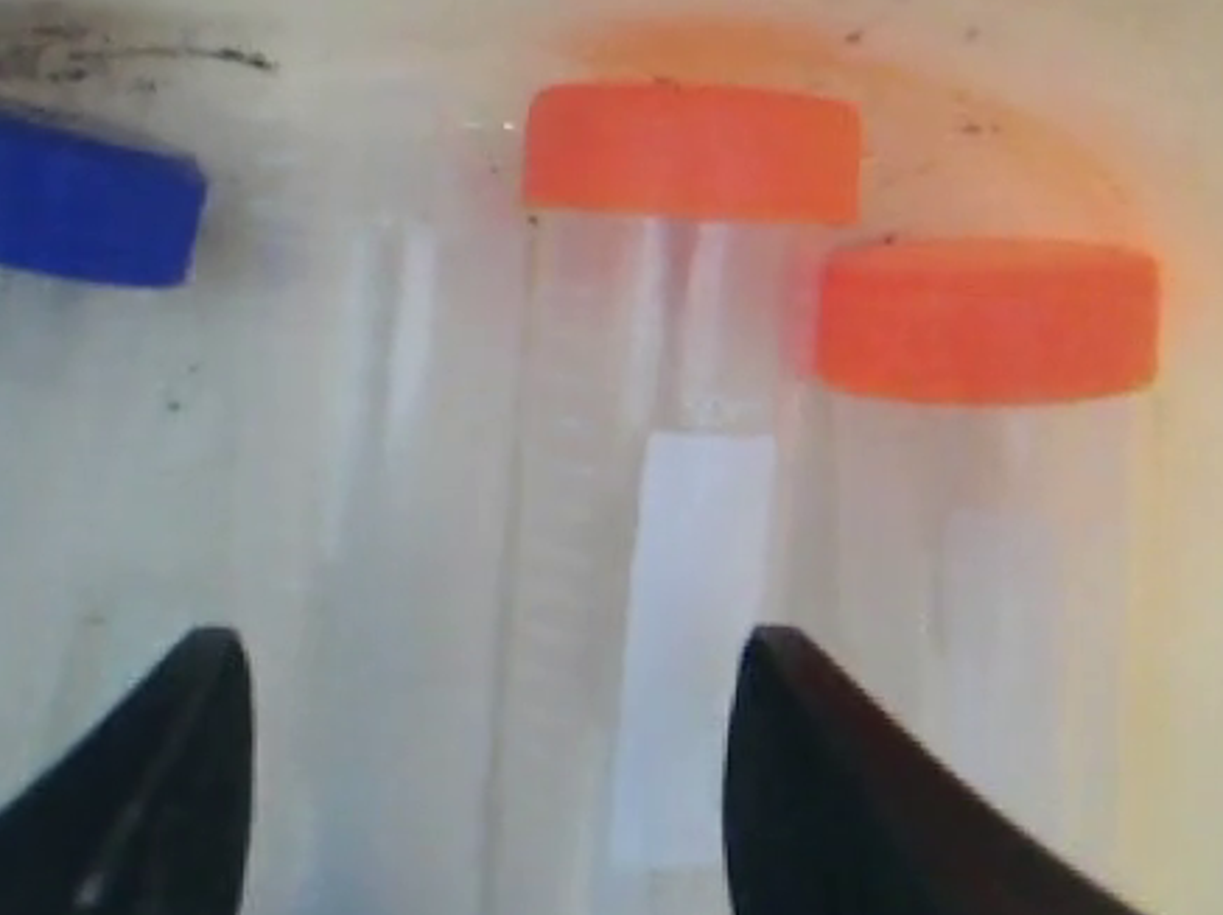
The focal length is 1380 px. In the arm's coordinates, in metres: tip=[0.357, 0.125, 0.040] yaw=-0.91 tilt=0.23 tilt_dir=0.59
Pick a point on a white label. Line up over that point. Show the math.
White label: at (681, 636)
Going straight down, the gripper lands at: (488, 589)
Gap right in the image ≈ 0.022 m
Gap up in the image ≈ -0.004 m
Image right, in the arm's axes = (cos(yaw), sin(yaw)) = (cos(-0.91), sin(-0.91)) = (0.614, -0.790)
Image up, in the arm's axes = (-sin(yaw), cos(yaw)) = (0.790, 0.614)
Move = gap right * image right + gap up * image up = 0.022 * (0.614, -0.790) + (-0.004) * (0.790, 0.614) = (0.010, -0.020) m
Goal = tip + move = (0.357, 0.125) + (0.010, -0.020) = (0.367, 0.105) m
Distance to move = sqrt(0.010^2 + (-0.020)^2) = 0.022 m
Lined up before moving (within 0.02 m)? 0.022 >= 0.02, so no
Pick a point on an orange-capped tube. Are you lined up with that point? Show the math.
Orange-capped tube: at (625, 728)
Going straight down, the gripper lands at: (488, 589)
Gap right in the image ≈ 0.016 m
Gap up in the image ≈ -0.016 m
Image right, in the arm's axes = (cos(yaw), sin(yaw)) = (cos(-0.91), sin(-0.91)) = (0.614, -0.790)
Image up, in the arm's axes = (-sin(yaw), cos(yaw)) = (0.790, 0.614)
Move = gap right * image right + gap up * image up = 0.016 * (0.614, -0.790) + (-0.016) * (0.790, 0.614) = (-0.003, -0.022) m
Goal = tip + move = (0.357, 0.125) + (-0.003, -0.022) = (0.354, 0.103) m
Distance to move = sqrt((-0.003)^2 + (-0.022)^2) = 0.022 m
Lined up (within 0.02 m)? 0.022 >= 0.02, so no
